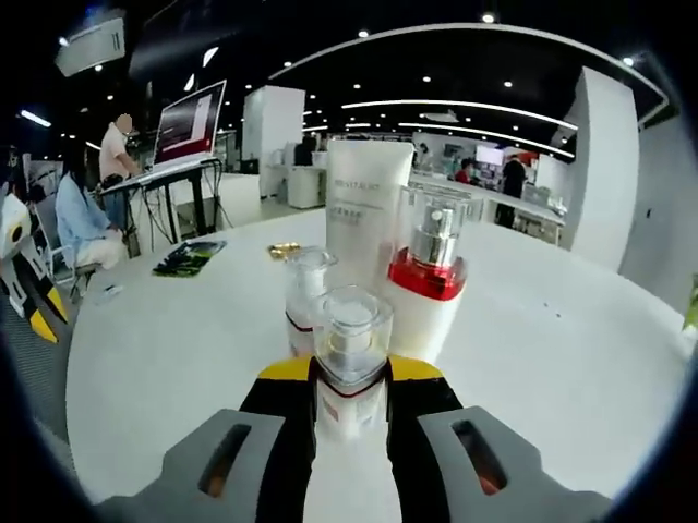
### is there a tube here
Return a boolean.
true

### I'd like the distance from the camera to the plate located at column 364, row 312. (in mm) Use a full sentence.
I can't see the plate here.

